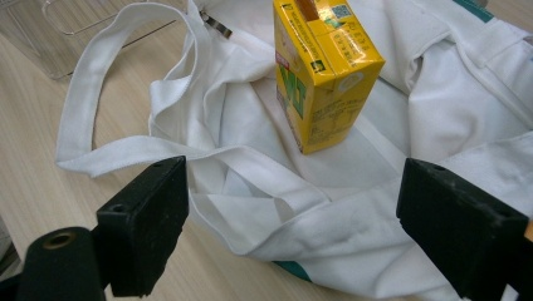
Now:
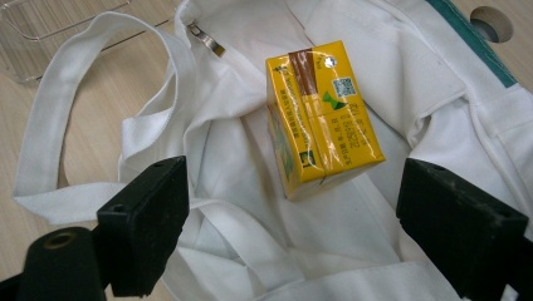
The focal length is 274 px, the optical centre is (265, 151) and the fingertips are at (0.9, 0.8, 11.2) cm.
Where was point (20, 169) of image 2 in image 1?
[59, 145]
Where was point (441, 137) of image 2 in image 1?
[436, 75]
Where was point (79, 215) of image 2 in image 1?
[118, 162]
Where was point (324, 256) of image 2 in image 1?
[344, 189]
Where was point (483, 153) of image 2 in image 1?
[476, 83]
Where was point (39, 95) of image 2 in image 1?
[73, 84]
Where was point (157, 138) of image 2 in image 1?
[181, 97]
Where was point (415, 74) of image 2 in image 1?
[403, 25]
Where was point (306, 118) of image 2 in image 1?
[313, 37]
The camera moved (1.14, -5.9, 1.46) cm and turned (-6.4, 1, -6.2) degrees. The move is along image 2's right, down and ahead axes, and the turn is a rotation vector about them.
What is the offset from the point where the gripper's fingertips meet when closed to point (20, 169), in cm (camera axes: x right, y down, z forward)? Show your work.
Same point in image 1: (59, 145)
Lens distortion: small
Corrected for the turn = (59, 145) rotated by (6.4, -1, 6.2) degrees = (52, 91)
Shift in y = 91 − 169 = -78 px
Pixels from centre = 91 − 151 = -60 px
Depth = (focal length × move down − pixels from centre × move ahead) ÷ shift = (274 × (-5.9) − (-60) × 1.46) ÷ (-78) = (-1616.6 − (-87.6)) ÷ (-78) = -1529 ÷ (-78) = 19.6 cm
Right of the camera ≈ -17.7 cm
Down from the camera ≈ 1.3 cm
Offset = (right, down, depth) − fingertips = (-17.7, 1.3, 19.6) − (0.9, 0.8, 11.2) = (-18.6, 0.5, 8.4) cm
Between the fingers? no
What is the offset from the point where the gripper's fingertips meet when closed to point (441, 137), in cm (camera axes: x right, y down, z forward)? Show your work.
Same point in image 1: (436, 75)
Lens distortion: small
Corrected for the turn = (436, 75) rotated by (6.4, -1, 6.2) degrees = (444, 61)
Shift in y = 61 − 137 = -76 px
Pixels from centre = 61 − 151 = -90 px
Depth = (focal length × move down − pixels from centre × move ahead) ÷ shift = (274 × (-5.9) − (-90) × 1.46) ÷ (-76) = (-1616.6 − (-131.4)) ÷ (-76) = -1485.2 ÷ (-76) = 19.5 cm
Right of the camera = (x − centre x) × depth ÷ focal length = (441 − 265) × 19.5 ÷ 274 = 12.5 cm
Down from the camera = (y − centre y) × depth ÷ focal length = (137 − 151) × 19.5 ÷ 274 = -1.0 cm
Offset = (right, down, depth) − fingertips = (12.5, -1.0, 19.5) − (0.9, 0.8, 11.2) = (11.6, -1.8, 8.3) cm
Between the fingers? no
